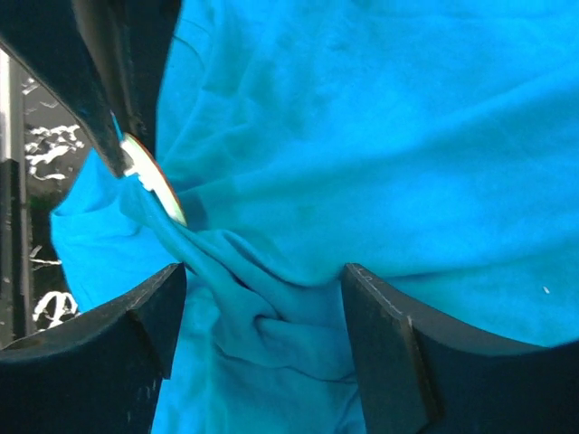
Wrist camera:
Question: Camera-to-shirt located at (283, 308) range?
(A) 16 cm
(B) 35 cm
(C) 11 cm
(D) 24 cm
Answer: A

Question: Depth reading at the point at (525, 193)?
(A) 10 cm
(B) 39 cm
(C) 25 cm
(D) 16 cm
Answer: D

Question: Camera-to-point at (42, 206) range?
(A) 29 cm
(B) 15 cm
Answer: A

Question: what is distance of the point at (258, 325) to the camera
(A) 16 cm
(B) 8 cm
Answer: A

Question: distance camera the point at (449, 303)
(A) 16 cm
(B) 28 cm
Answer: A

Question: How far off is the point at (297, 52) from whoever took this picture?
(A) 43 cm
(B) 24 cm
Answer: B

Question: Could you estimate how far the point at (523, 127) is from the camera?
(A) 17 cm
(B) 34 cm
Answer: A

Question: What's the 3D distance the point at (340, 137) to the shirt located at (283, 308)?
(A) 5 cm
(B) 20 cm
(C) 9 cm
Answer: C

